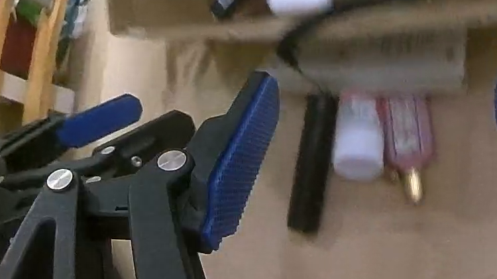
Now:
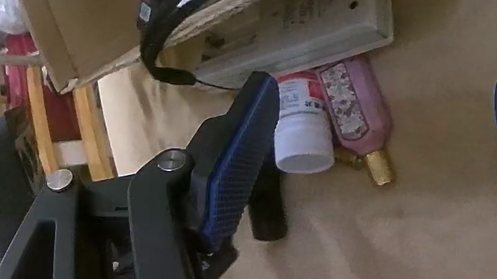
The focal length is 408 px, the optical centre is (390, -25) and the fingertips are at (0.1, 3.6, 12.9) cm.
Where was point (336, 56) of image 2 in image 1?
[412, 89]
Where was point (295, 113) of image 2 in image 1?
[362, 124]
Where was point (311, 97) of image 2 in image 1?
[375, 115]
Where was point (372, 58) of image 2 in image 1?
[432, 99]
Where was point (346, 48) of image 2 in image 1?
[421, 85]
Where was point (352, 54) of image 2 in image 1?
[423, 90]
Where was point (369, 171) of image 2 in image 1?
[405, 187]
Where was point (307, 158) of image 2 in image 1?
[361, 166]
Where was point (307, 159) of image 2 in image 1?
[361, 167]
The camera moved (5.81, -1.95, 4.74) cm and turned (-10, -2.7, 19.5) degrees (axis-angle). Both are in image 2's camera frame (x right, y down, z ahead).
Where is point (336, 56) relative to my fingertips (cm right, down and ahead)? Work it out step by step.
In image 1: (412, 89)
Lens distortion: small
Without the rotation = (412, 89) rotated by (10, 2.7, -19.5) degrees = (454, 0)
Parallax in x = 454 - 336 = 118 px
Pixels from centre = 454 - 390 = 64 px
Depth = (focal length * move right - pixels from centre * move ahead) / parallax = (408 * 5.81 - 64 * 4.74) / 118 = (2370.48 - 303.36) / 118 = 2067.12 / 118 = 17.5 cm
Right of the camera = (x - centre x) * depth / focal length = (336 - 390) * 17.5 / 408 = -2.3 cm
Down from the camera = (y - centre y) * depth / focal length = (56 - (-25)) * 17.5 / 408 = 3.5 cm
Offset = (right, down, depth) - fingertips = (-2.3, 3.5, 17.5) - (0.1, 3.6, 12.9) = (-2.4, -0.1, 4.6) cm
Is that point where the fingertips would close? no
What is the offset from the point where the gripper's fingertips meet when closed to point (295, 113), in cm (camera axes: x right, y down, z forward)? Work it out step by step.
In image 1: (362, 124)
Lens distortion: large, but it has little effect on this depth
Without the rotation = (362, 124) rotated by (10, 2.7, -19.5) degrees = (419, 46)
Parallax in x = 419 - 295 = 124 px
Pixels from centre = 419 - 390 = 29 px
Depth = (focal length * move right - pixels from centre * move ahead) / parallax = (408 * 5.81 - 29 * 4.74) / 124 = (2370.48 - 137.46) / 124 = 2233.02 / 124 = 18.0 cm
Right of the camera ~ -4.5 cm
Down from the camera ~ 6.4 cm
Offset = (right, down, depth) - fingertips = (-4.5, 6.4, 18.0) - (0.1, 3.6, 12.9) = (-4.6, 2.8, 5.1) cm
Is that point where the fingertips would close? no
